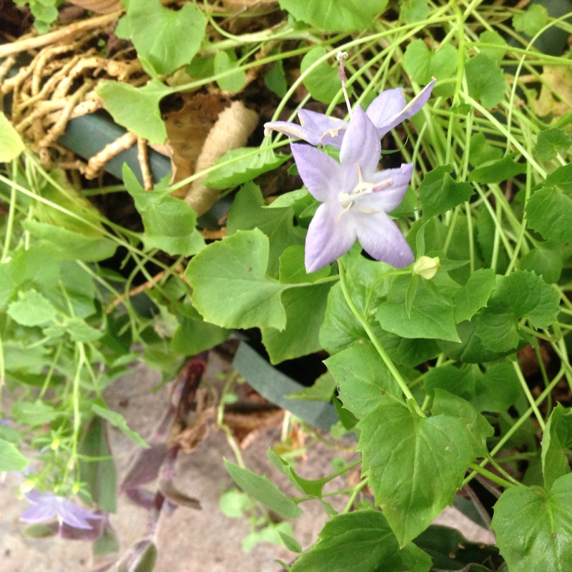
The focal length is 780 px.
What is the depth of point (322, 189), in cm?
20.4
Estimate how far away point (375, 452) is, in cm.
21.2
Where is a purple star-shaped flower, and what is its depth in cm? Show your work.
Position in the image: (337, 128)
Endpoints: (265, 134), (428, 98)
Span in pixels = √((428 - 265)² + (134 - 98)²) = 167 px
True span ≈ 4.7 cm
Depth = focal length × true span / span in pixels = 780 × 4.7 / 167 = 22.0 cm
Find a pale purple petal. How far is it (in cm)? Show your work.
Position in the image: (311, 128)
Endpoints: (264, 125), (344, 130)
Span in pixels = √((344 - 264)² + (130 - 125)²) = 80 px
True span ≈ 2.2 cm
Depth = focal length × true span / span in pixels = 780 × 2.2 / 80 = 21.5 cm
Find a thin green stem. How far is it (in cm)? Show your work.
Position in the image: (376, 341)
Endpoints: (337, 259), (420, 415)
Span in pixels = √((420 - 337)² + (415 - 259)²) = 177 px
True span ≈ 5.2 cm
Depth = focal length × true span / span in pixels = 780 × 5.2 / 177 = 22.9 cm
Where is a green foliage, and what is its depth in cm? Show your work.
Position in the image: (407, 455)
Endpoints: (405, 405), (422, 530)
Span in pixels = √((422 - 405)² + (530 - 405)²) = 126 px
True span ≈ 3.5 cm
Depth = focal length × true span / span in pixels = 780 × 3.5 / 126 = 21.7 cm
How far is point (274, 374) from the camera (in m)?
0.372
